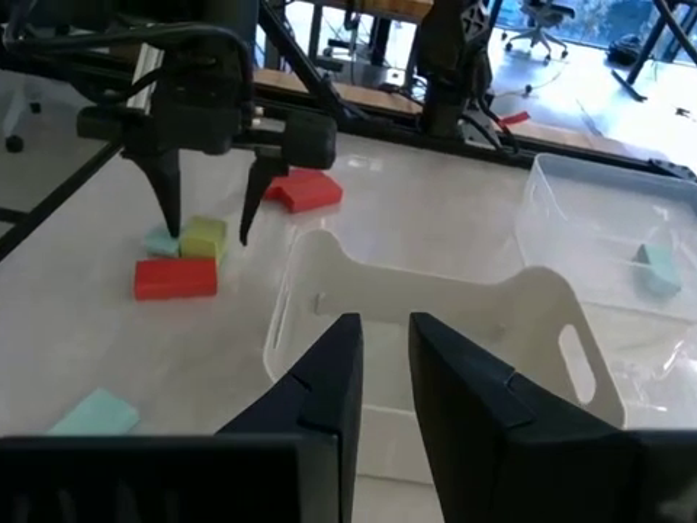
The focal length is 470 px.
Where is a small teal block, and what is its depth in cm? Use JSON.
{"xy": [658, 278], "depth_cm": 46.8}
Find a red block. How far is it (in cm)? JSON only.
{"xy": [167, 276], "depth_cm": 36.2}
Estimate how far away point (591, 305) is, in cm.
44.0
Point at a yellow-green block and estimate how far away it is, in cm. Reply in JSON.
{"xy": [202, 238], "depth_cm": 38.1}
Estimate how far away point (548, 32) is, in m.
3.932
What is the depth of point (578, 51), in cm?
401.0
